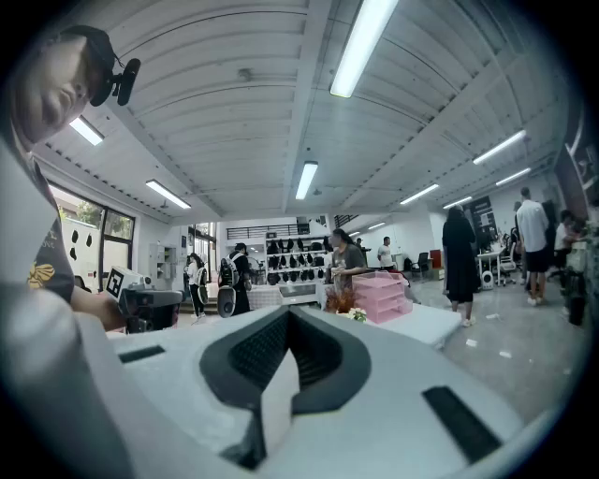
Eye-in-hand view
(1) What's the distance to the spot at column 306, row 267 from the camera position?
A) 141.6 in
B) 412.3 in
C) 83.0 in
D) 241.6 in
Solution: A) 141.6 in
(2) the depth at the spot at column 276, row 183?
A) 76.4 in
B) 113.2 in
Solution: B) 113.2 in
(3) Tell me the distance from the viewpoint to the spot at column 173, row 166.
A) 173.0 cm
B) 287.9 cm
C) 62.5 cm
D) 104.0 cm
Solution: A) 173.0 cm
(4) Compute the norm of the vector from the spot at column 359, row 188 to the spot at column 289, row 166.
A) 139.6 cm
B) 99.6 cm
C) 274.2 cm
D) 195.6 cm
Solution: D) 195.6 cm
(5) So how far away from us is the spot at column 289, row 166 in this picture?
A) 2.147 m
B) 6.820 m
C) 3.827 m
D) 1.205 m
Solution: A) 2.147 m
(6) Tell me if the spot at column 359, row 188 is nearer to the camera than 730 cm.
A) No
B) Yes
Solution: B) Yes
